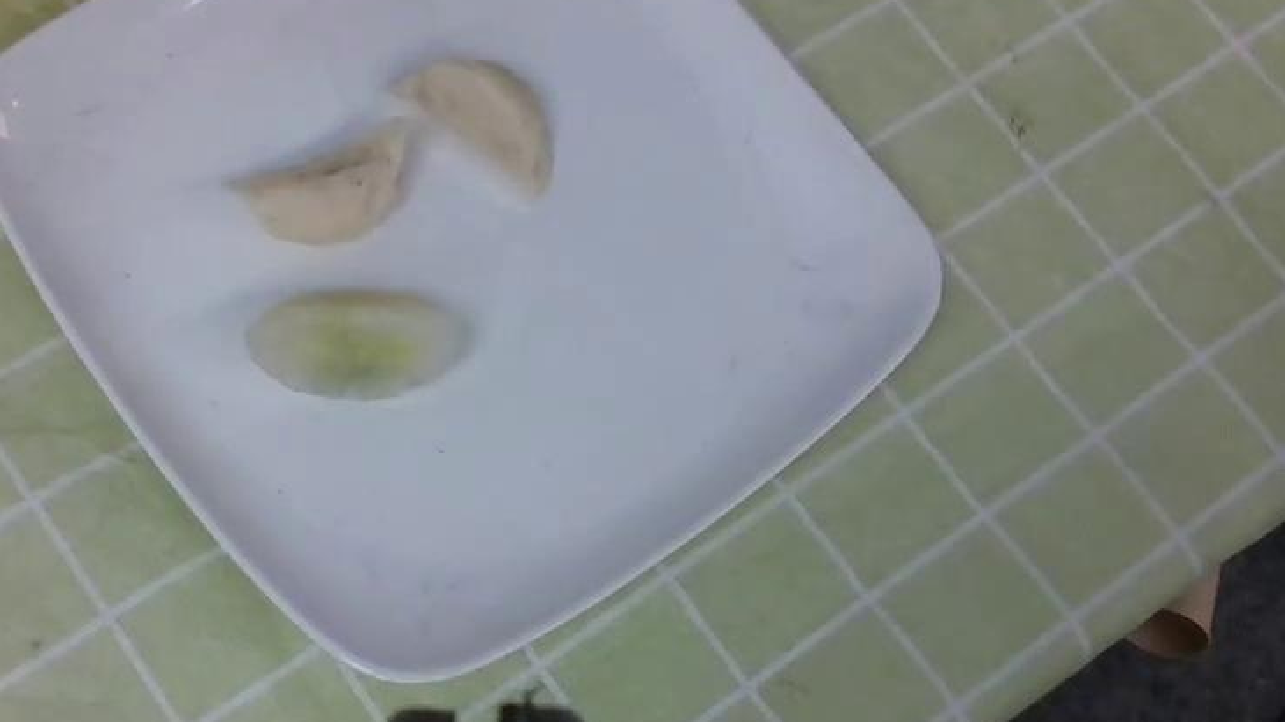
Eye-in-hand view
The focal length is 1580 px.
If you measured both the plate near (700, 299) and the pale green dumpling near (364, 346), which would turn out narrower? Format: JSON
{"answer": "pale green dumpling"}
what move in the camera's directions, left/right, up/down and forward/back, gets the plate near (700, 299) to where the pale green dumpling near (364, 346) is? (Unit: cm) Count right and up and forward as positive. Format: JSON
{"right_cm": -10.3, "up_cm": -1.7, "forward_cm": -3.9}
